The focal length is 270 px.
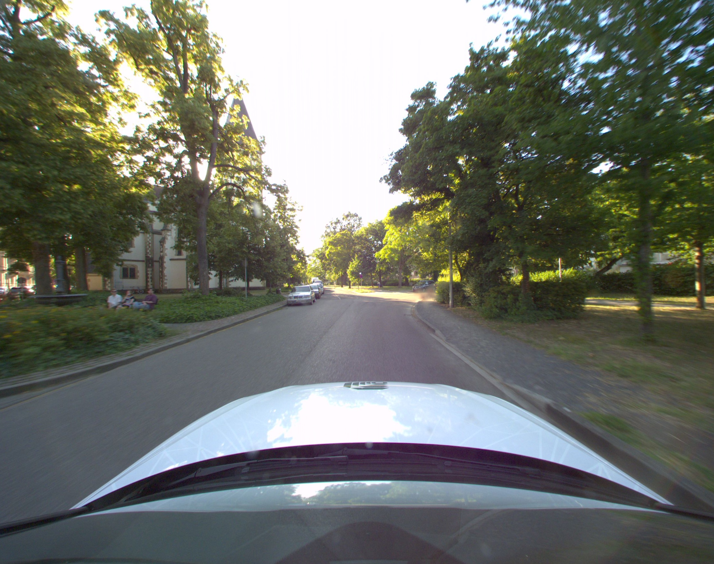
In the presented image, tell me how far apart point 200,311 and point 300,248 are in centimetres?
3235

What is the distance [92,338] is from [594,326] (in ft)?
40.5

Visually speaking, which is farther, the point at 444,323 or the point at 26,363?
the point at 444,323

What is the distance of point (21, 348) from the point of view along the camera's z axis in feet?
15.6

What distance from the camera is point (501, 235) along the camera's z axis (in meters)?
8.73

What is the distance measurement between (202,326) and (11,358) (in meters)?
5.04

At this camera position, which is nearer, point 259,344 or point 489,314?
point 259,344

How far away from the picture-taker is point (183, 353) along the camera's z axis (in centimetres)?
617

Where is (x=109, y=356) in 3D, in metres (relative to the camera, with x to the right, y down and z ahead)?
(-5.36, 1.58, 5.66)

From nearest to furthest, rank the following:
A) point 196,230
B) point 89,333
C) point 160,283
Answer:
point 89,333, point 196,230, point 160,283

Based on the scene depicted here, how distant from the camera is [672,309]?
11.2m

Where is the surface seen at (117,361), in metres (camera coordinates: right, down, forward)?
(-4.89, 1.60, 5.35)

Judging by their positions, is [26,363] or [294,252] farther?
[294,252]

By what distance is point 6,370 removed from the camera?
4.41m

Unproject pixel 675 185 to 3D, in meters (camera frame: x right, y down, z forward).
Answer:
(6.44, -1.93, 5.49)

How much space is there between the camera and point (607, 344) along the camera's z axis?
17.3 ft

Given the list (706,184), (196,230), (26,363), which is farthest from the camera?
(196,230)

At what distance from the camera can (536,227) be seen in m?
8.55

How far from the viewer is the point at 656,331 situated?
6.57 meters

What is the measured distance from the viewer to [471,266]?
12354mm

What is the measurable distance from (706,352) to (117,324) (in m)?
12.2

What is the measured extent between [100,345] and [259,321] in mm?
5895

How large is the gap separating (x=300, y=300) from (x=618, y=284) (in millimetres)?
26226
